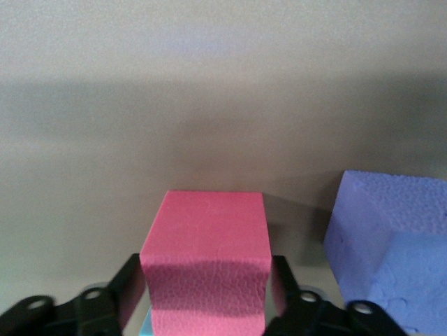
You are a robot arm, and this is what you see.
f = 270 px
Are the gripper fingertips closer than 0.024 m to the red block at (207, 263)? No.
